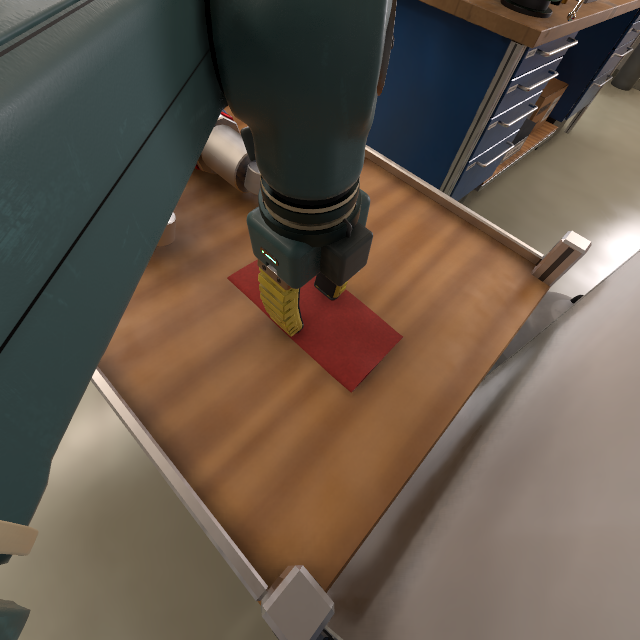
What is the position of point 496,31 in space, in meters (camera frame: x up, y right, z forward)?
(0.844, 0.516, 1.024)

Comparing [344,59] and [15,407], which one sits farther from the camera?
[344,59]

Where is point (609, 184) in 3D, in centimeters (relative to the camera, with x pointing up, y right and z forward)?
(94.0, 200.9, 242.8)

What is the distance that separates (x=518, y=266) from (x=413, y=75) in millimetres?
1204

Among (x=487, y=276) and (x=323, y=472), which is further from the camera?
(x=487, y=276)

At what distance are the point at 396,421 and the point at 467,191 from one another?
1596mm

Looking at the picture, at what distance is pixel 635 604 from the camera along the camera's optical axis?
95mm

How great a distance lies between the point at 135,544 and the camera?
35.73 inches

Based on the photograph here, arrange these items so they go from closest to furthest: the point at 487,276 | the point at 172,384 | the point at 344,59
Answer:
the point at 344,59 < the point at 172,384 < the point at 487,276

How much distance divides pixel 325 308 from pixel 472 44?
4.160 ft

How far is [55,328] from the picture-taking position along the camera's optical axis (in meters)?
0.07

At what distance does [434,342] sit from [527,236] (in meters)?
1.94

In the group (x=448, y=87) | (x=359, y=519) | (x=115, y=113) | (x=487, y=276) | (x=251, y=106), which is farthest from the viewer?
(x=448, y=87)

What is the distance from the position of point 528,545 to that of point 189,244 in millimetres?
391

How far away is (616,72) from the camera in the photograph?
12.459 ft

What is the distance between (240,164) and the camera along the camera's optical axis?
0.41 meters

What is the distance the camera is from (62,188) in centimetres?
6.7

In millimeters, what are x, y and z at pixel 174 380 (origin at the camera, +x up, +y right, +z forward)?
(-53, -127, 305)

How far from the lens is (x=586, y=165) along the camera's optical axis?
8.348 ft

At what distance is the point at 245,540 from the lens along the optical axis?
9.70 inches

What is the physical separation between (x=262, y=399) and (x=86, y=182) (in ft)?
0.83

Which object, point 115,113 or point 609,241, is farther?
point 609,241

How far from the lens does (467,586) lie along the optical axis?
172mm
